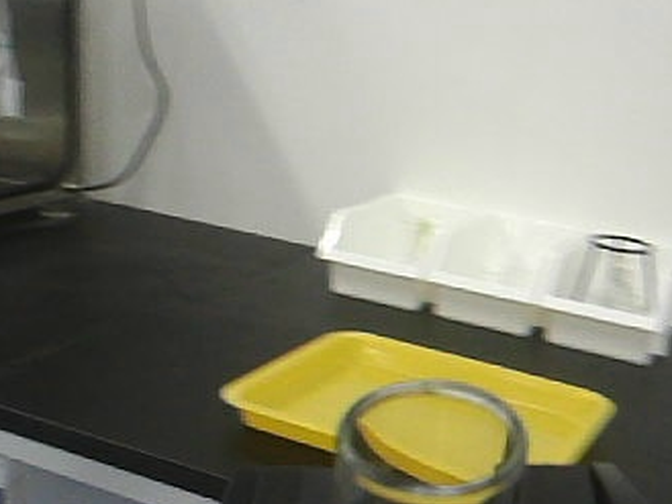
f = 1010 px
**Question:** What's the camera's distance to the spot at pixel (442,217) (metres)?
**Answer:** approximately 1.54 m

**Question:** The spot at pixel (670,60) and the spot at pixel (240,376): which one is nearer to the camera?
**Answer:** the spot at pixel (240,376)

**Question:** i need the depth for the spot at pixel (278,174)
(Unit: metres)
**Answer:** approximately 1.68 m

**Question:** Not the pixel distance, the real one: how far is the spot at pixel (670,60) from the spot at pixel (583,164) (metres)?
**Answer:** approximately 0.19 m

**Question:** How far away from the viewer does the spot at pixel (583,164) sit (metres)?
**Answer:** approximately 1.44 m

